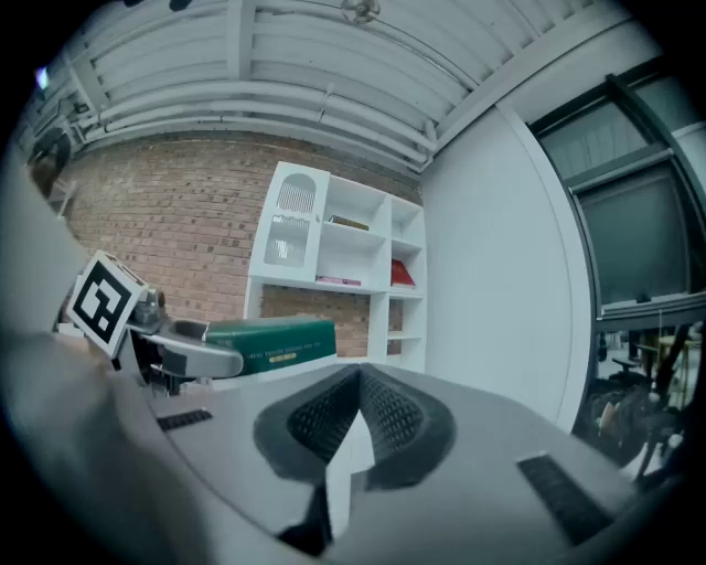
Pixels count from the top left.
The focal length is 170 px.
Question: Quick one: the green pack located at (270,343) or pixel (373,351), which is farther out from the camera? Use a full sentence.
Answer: Given pixel (373,351) and the green pack located at (270,343), the farther one from the lens is pixel (373,351).

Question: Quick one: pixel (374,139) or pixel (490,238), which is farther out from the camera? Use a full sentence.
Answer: Given pixel (490,238) and pixel (374,139), the farther one from the lens is pixel (374,139).

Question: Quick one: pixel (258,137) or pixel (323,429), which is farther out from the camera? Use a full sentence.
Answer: Given pixel (323,429) and pixel (258,137), the farther one from the lens is pixel (258,137).

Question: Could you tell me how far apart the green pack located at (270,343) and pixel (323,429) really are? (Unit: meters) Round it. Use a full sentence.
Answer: Between the green pack located at (270,343) and pixel (323,429), the distance is 0.13 m.

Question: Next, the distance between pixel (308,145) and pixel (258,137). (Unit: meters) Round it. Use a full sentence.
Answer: From pixel (308,145) to pixel (258,137) it is 0.45 m.

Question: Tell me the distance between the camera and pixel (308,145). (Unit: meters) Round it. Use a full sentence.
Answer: Pixel (308,145) appears at a camera distance of 1.22 m.

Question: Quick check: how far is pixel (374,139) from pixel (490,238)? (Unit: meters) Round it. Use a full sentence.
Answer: A string stretched from pixel (374,139) to pixel (490,238) would measure 1.20 m.

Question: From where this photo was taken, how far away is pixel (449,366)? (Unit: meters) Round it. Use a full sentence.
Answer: The photo places pixel (449,366) at a depth of 1.11 m.

